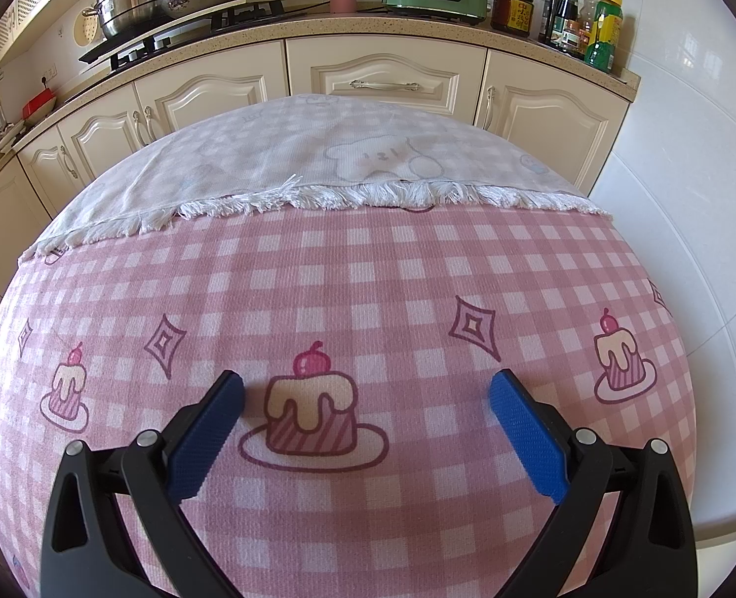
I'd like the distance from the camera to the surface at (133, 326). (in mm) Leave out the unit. 125
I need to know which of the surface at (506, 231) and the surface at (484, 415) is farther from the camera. surface at (506, 231)
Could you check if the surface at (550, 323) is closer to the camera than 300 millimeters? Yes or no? Yes.
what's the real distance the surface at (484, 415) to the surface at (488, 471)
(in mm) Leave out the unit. 23
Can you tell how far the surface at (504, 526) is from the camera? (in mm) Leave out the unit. 82
